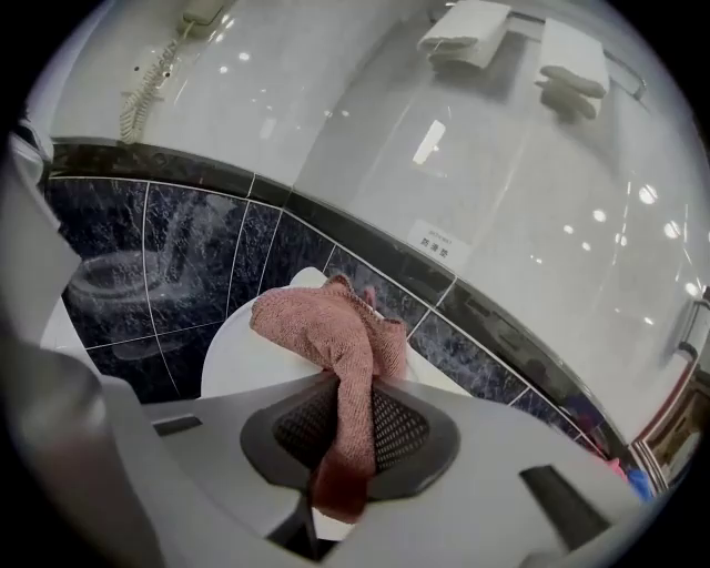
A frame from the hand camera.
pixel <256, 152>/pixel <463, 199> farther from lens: Pixel <256, 152>
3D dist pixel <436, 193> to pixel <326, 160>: 273 mm
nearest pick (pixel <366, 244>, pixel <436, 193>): Pixel <436, 193>
